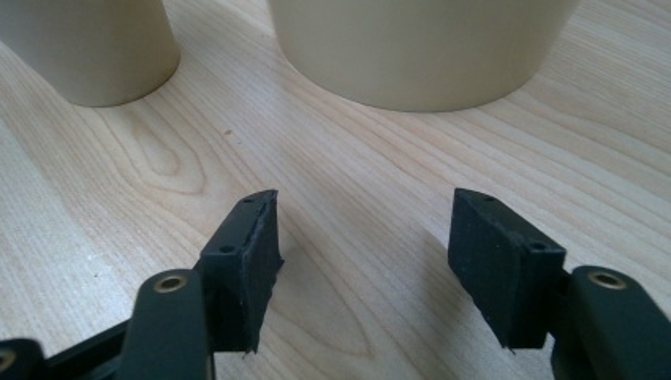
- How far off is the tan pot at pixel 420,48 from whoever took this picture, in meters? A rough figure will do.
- 0.12 m
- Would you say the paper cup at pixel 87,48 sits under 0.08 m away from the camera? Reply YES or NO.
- NO
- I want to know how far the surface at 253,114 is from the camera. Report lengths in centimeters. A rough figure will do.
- 14 cm
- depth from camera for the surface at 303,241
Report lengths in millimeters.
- 111 mm
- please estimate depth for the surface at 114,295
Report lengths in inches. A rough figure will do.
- 4 in
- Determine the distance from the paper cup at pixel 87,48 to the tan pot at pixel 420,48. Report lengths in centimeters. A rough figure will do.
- 12 cm
